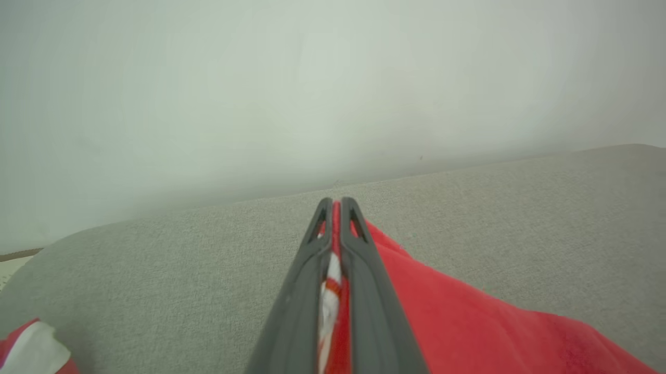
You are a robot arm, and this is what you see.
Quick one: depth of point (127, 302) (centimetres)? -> Its depth is about 21.2 centimetres.
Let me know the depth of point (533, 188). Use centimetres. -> Point (533, 188) sits about 33.1 centimetres away.
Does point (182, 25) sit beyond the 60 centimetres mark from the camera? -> no
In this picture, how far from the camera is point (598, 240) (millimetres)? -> About 270 millimetres from the camera.
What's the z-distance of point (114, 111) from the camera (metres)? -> Maybe 0.306 metres.
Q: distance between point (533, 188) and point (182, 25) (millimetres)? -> Estimated: 468 millimetres.
